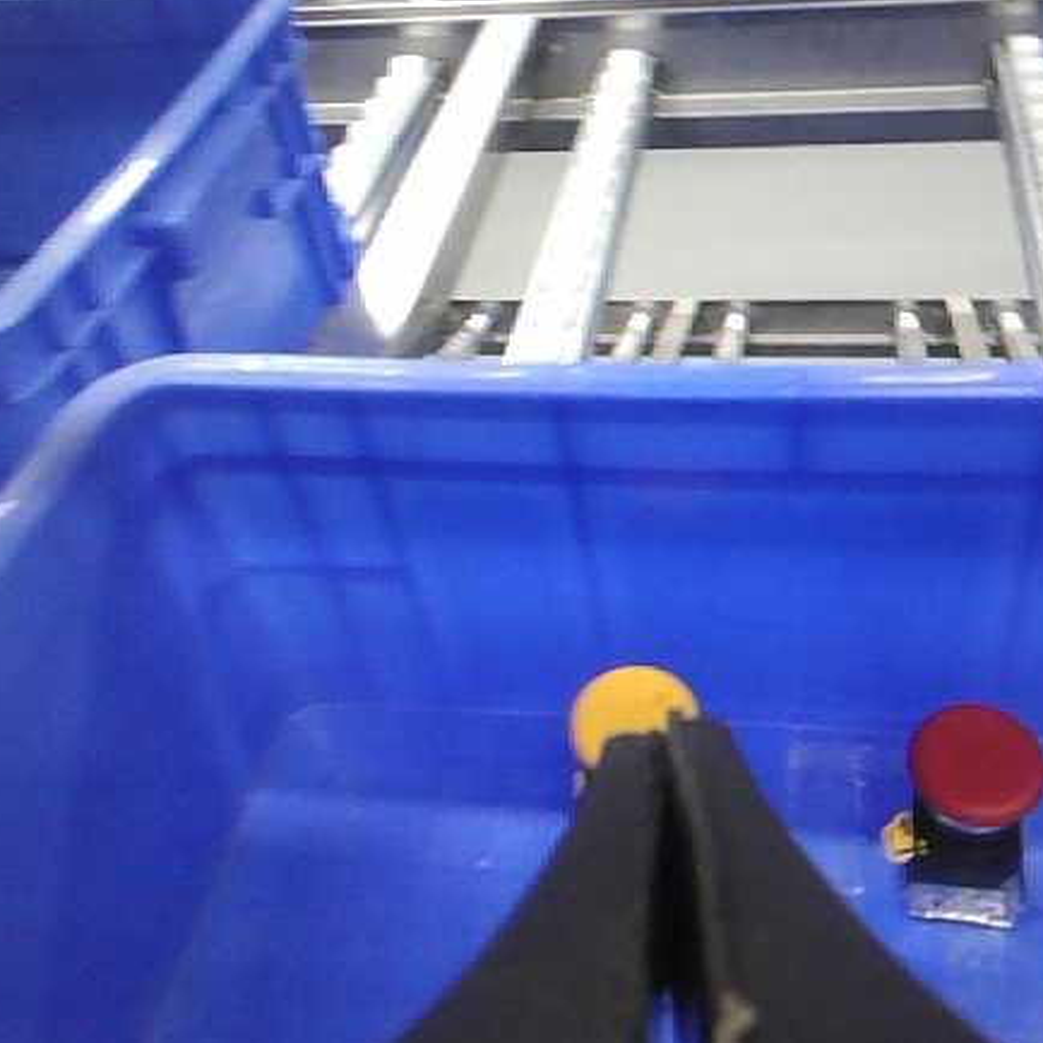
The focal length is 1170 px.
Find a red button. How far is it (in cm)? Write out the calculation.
Location: (976, 760)
Opposite edges: (978, 705), (978, 825)
Size in the image = 825 - 705 = 120 px
True size ~ 3.5 cm
Distance = focal length * true size / size in the image = 1170 * 3.5 / 120 = 34.1 cm
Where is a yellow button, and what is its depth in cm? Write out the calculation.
Location: (630, 700)
Opposite edges: (570, 735), (679, 680)
Size in the image = sqrt((679 - 570)**2 + (735 - 680)**2) = 122 px
True size ~ 3.6 cm
Distance = focal length * true size / size in the image = 1170 * 3.6 / 122 = 34.5 cm
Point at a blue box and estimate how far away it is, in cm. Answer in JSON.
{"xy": [229, 765], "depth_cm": 40.9}
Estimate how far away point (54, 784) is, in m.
0.316
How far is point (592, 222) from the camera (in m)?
0.753
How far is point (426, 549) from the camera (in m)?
0.381
